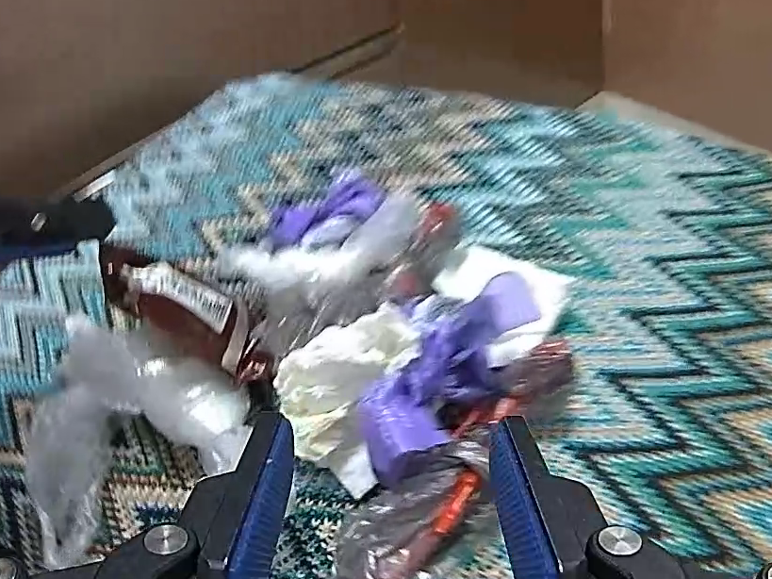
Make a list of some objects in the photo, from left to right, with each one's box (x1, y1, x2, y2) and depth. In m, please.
1. clear plastic bag: [25, 386, 116, 570]; 0.234 m
2. clear plastic bag: [58, 315, 250, 474]; 0.230 m
3. red plastic wrapper: [100, 246, 273, 383]; 0.240 m
4. clear plastic bag: [218, 191, 424, 307]; 0.295 m
5. clear plastic bag: [254, 204, 462, 360]; 0.281 m
6. purple plastic bag: [268, 171, 386, 249]; 0.327 m
7. crumpled white tissue: [275, 306, 419, 498]; 0.224 m
8. purple plastic bag: [356, 273, 539, 488]; 0.200 m
9. crumpled white tissue: [435, 244, 572, 368]; 0.294 m
10. red plastic wrapper: [441, 337, 575, 438]; 0.225 m

